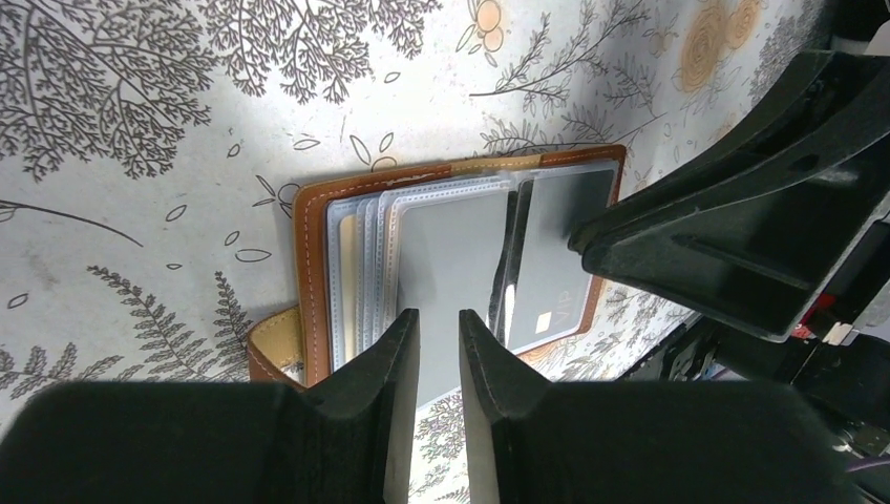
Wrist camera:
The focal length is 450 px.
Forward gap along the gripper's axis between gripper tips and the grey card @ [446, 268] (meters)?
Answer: about 0.024 m
